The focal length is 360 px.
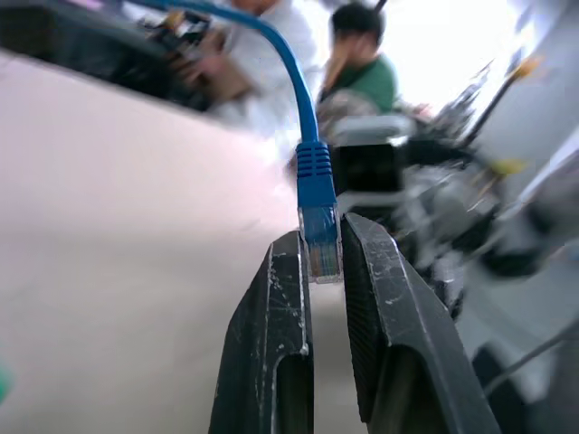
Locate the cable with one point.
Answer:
(289,63)

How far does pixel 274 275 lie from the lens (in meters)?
0.07

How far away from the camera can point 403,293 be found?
0.07 m

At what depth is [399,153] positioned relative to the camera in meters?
0.21

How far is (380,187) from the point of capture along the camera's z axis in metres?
0.22

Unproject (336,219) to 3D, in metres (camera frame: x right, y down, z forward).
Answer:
(0.012, 0.000, 0.095)

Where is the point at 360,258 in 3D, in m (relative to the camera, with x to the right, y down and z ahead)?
(0.015, 0.009, 0.076)

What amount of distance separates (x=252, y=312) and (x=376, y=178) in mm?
167

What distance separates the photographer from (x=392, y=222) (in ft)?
0.74

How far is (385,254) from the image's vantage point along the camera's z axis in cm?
7.6

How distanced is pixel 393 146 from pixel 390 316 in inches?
6.43

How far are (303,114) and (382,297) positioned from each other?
0.07 meters

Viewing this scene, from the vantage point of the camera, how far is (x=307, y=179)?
10.5 cm

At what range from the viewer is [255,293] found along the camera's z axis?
70 mm
